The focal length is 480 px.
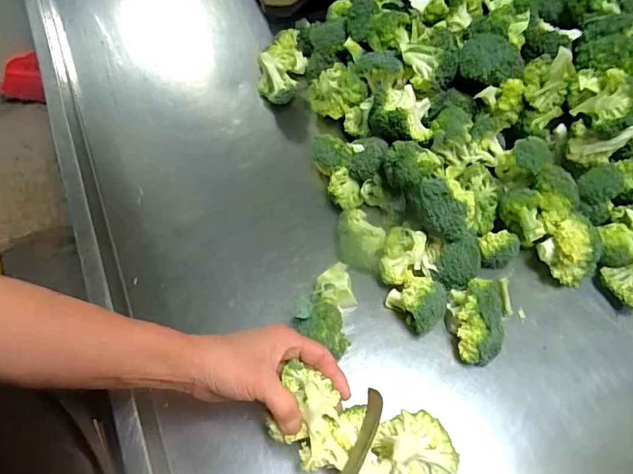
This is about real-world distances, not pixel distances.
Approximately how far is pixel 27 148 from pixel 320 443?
1663 mm

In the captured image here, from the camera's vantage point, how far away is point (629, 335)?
1.615ft

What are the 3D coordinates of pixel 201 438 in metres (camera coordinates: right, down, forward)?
(-0.107, 0.189, 0.445)

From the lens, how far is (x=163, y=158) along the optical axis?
606 millimetres

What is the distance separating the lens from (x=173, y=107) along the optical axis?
667 mm

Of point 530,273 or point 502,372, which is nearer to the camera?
point 502,372

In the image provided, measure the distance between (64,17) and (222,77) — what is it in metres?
0.293

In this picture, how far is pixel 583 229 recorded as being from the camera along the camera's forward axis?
486mm

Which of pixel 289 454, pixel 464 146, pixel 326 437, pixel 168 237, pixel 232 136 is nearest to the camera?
pixel 326 437

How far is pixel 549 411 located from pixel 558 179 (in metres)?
0.231

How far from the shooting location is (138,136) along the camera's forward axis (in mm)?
634

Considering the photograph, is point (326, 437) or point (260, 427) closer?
point (326, 437)

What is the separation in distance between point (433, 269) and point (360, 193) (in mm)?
126

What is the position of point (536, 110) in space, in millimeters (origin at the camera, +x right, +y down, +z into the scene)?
(250, -145, 541)

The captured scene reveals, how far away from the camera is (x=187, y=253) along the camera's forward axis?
543 millimetres

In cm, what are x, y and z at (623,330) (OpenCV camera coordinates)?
(32.0, 9.7, 49.6)

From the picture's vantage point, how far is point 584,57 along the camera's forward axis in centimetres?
54.2

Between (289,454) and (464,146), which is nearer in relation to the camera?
(289,454)

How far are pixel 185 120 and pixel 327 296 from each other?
34.2cm

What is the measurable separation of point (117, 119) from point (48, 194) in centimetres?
100.7

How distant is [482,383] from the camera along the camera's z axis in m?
0.460

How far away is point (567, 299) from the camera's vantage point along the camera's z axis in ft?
1.697

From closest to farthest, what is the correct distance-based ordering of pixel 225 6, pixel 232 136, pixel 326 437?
1. pixel 326 437
2. pixel 232 136
3. pixel 225 6
